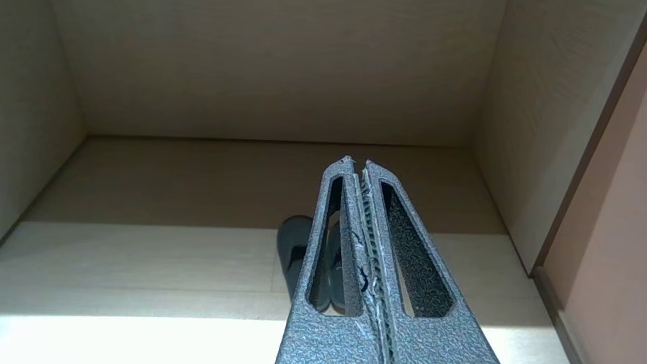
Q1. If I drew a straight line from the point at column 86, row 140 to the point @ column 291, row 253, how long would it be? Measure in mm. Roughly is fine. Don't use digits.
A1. eight hundred five millimetres

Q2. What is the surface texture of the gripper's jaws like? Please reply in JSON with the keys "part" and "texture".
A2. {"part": "gripper jaws", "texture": "rough and speckled"}

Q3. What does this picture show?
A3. It shows a gray gripper reaching into a pale wooden compartment where a dark, rounded object lies partly hidden behind the jaws.

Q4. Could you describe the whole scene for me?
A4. The view looks into a mostly empty, pale wooden compartment, with a pinkish surface along the right side. A dark object with rounded ends lies on its floor, partly hidden behind the gray, speckled jaws of a gripper. Bright light falls across the front of the floor, while the back is in shadow.

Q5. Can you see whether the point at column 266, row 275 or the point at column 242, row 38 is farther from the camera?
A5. the point at column 242, row 38

